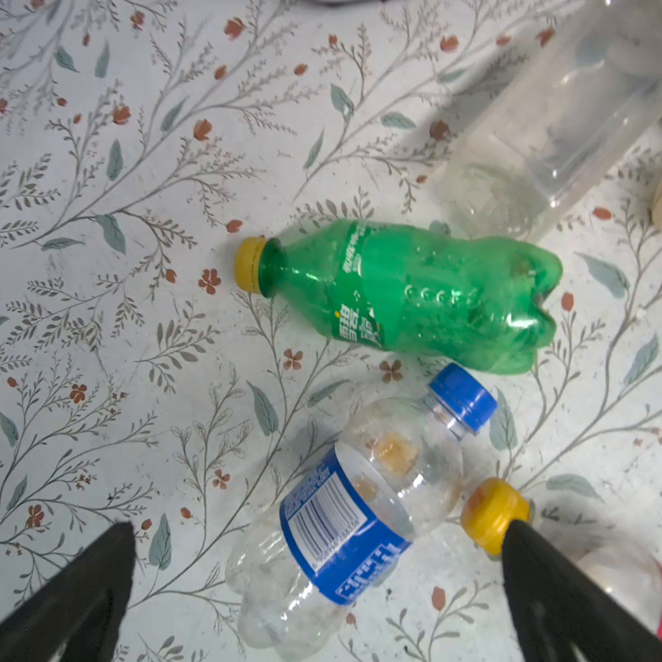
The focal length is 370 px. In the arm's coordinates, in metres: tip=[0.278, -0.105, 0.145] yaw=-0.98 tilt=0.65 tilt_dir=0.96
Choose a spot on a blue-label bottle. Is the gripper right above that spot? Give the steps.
Blue-label bottle: pixel (336, 533)
Where the gripper would land: (357, 475)
Error right in the image ≈ -0.009 m
Error up in the image ≈ -0.023 m
Image right, in the arm's axes = (cos(yaw), sin(yaw)) = (cos(-0.98), sin(-0.98)) = (0.557, -0.830)
Image up, in the arm's axes = (-sin(yaw), cos(yaw)) = (0.830, 0.557)
Move = error right · image right + error up · image up = -0.009 · (0.557, -0.830) + (-0.023) · (0.830, 0.557) = (-0.024, -0.005) m
New position = tip + move = (0.278, -0.105) + (-0.024, -0.005) = (0.254, -0.110) m
Length of the move = √((-0.024)² + (-0.005)²) = 0.025 m
Lined up (within 0.02 m)? 0.025 ≥ 0.02, so no
